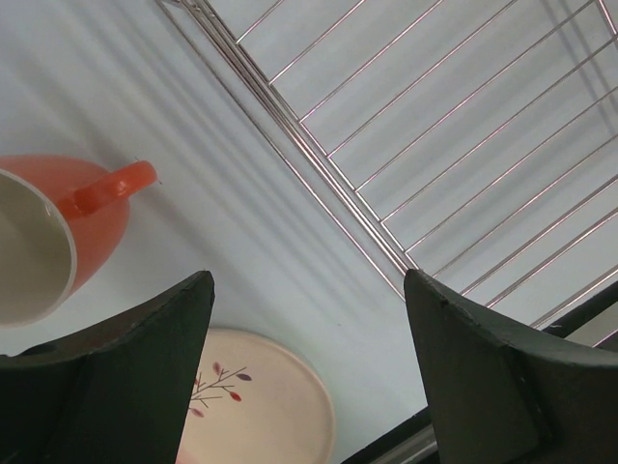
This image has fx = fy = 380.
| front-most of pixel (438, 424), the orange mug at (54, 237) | pixel (438, 424) |
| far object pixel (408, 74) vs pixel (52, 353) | pixel (408, 74) |
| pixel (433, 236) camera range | 30.0 cm |
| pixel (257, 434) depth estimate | 33.1 cm |
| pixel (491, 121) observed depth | 27.9 cm |
